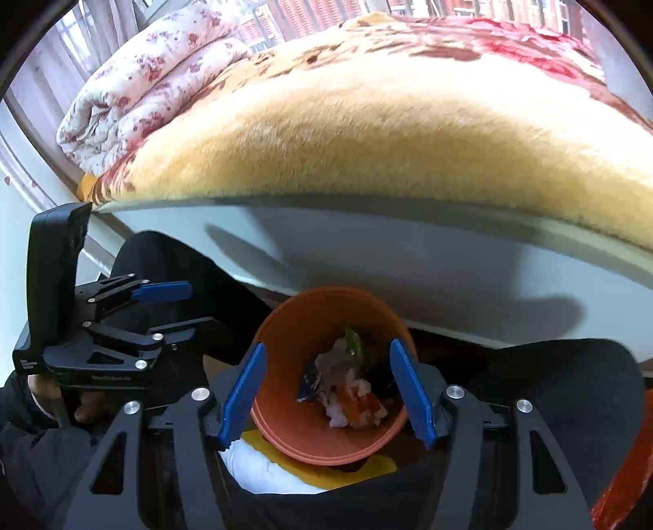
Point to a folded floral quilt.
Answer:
[139,86]

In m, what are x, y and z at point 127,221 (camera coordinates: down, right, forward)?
(-0.216, -0.710, 0.655)

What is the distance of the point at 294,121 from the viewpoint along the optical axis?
13.7 centimetres

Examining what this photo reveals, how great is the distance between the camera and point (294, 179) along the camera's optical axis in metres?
0.158

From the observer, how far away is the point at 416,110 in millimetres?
104

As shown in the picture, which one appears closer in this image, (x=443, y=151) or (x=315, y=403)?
(x=443, y=151)

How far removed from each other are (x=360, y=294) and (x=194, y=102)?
1.937 ft

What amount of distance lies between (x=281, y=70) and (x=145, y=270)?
356 millimetres

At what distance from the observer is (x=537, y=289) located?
19.0 cm

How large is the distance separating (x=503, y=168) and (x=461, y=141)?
0.025 metres

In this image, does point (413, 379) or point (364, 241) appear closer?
point (413, 379)

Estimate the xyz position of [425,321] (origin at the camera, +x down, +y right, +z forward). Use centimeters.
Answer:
(6.8, 16.7, 41.0)

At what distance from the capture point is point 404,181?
0.424 ft

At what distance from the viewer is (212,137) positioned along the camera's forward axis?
0.176 metres

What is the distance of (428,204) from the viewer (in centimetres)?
14.2

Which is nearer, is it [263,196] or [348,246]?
[263,196]

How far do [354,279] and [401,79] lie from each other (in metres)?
0.279

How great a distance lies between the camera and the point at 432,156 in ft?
0.361
